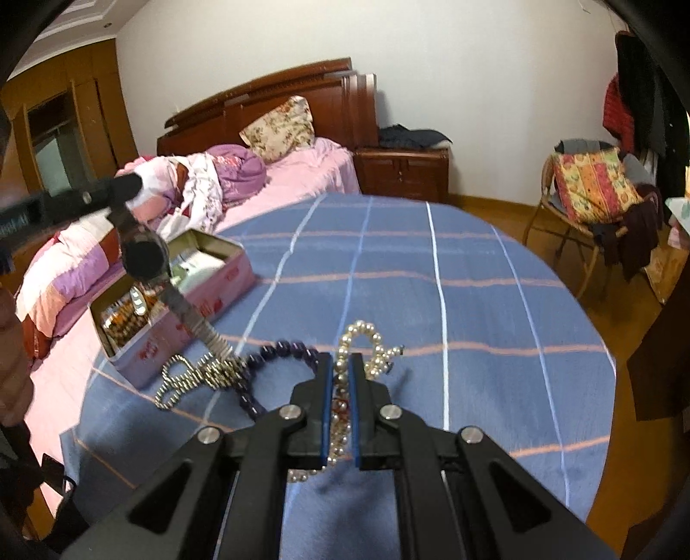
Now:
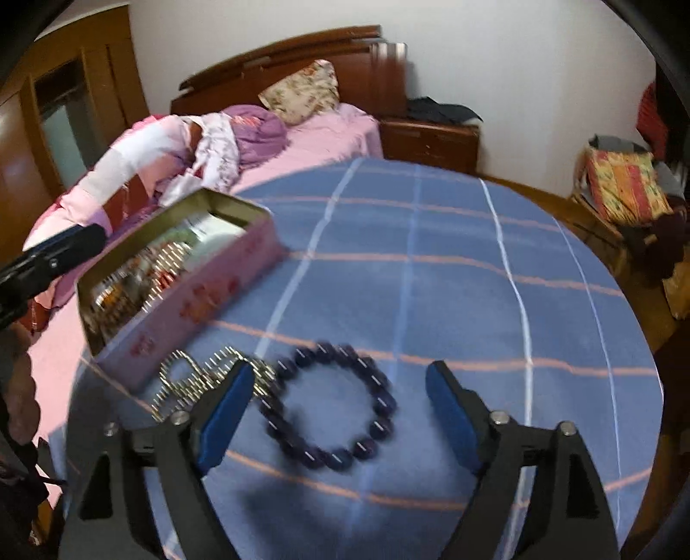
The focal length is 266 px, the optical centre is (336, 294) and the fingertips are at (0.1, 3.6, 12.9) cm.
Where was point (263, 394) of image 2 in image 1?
[239, 379]
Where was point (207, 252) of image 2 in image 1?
[195, 281]
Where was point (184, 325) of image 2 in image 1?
[180, 336]
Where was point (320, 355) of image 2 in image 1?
[279, 350]
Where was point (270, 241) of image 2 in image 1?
[245, 270]
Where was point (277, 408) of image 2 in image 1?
[249, 389]
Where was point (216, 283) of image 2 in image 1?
[203, 304]
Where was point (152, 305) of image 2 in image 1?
[154, 321]
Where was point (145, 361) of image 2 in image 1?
[149, 364]
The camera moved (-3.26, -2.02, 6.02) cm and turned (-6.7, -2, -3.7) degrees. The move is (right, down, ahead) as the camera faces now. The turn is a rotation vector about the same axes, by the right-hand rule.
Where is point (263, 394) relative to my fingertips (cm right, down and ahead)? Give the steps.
Same point in image 1: (239, 379)
Lens distortion: small
Corrected for the turn = (239, 379) rotated by (6.7, 2, 3.7) degrees = (248, 339)
Parallax in y = 339 - 394 = -55 px
Pixels from centre = 339 - 294 = 45 px
Depth = (focal length · move down - pixels from centre · move ahead) / parallax = (266 · (-2.02) - 45 · 6.02) / (-55) = (-537.32 - 270.9) / (-55) = -808.22 / (-55) = 14.7 cm
Right of the camera ≈ -4.4 cm
Down from the camera ≈ 6.0 cm
From the fingertips = (right, down, depth) - fingertips = (-4.4, 6.0, 14.7) - (0.1, 3.6, 12.9) = (-4.5, 2.4, 1.8) cm
Between the fingers? no
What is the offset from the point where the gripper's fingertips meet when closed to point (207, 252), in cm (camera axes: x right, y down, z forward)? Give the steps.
Same point in image 1: (195, 281)
Lens distortion: too large to triangulate
Depth ≈ 25.4 cm
Right of the camera ≈ -13.6 cm
Down from the camera ≈ -4.5 cm
From the fingertips = (right, down, depth) - fingertips = (-13.6, -4.5, 25.4) - (0.1, 3.6, 12.9) = (-13.7, -8.1, 12.5) cm
Between the fingers? no
